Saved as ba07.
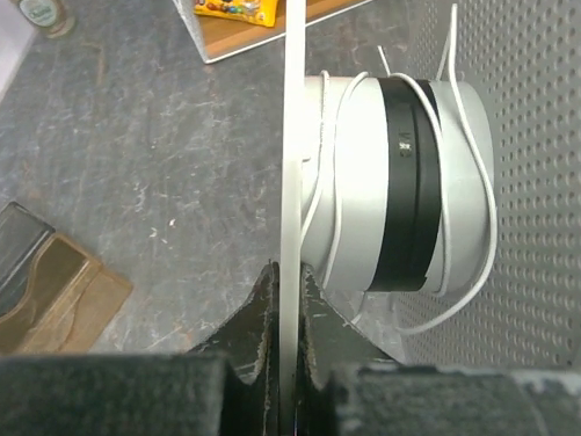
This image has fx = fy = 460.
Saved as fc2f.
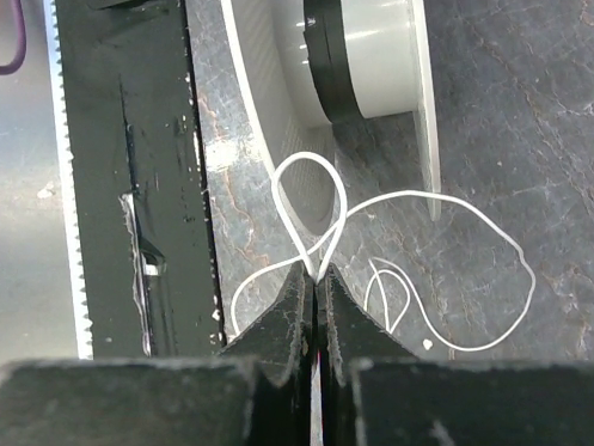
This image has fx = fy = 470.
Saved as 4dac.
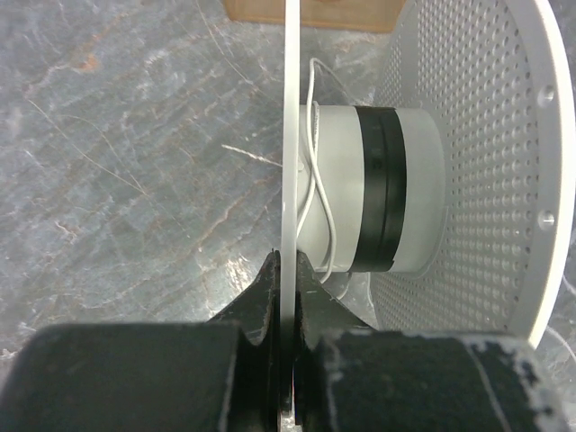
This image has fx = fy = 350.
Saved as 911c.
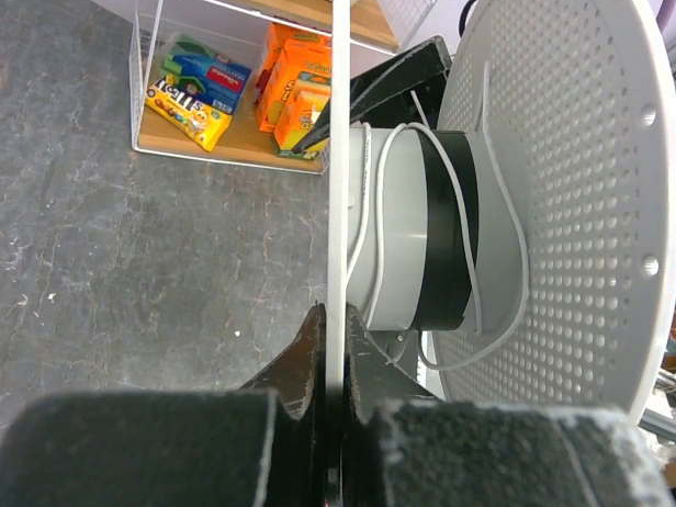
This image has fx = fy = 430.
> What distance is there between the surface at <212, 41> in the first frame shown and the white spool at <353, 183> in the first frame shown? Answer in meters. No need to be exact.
0.56
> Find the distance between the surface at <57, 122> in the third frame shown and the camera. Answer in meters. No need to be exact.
0.29
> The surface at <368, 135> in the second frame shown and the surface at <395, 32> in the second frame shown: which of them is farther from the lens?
surface at <368, 135> in the second frame shown
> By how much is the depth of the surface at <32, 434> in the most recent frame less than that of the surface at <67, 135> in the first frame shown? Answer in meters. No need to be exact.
0.59
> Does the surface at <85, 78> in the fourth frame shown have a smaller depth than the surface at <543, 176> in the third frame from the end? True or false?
False.
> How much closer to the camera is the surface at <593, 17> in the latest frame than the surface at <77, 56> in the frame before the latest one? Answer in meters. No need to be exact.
0.20
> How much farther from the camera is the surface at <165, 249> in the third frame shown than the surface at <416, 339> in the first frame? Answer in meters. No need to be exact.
0.09
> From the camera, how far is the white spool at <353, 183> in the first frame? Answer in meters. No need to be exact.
0.13
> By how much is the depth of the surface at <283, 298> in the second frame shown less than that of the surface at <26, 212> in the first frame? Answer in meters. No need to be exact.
0.39
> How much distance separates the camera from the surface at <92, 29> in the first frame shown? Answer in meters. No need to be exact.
0.72
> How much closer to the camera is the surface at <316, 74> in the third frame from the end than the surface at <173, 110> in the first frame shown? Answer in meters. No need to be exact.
0.38
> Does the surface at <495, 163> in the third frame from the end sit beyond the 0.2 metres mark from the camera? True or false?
True.
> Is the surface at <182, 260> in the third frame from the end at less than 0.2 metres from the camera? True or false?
False.
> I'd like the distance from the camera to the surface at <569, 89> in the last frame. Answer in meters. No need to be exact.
0.11
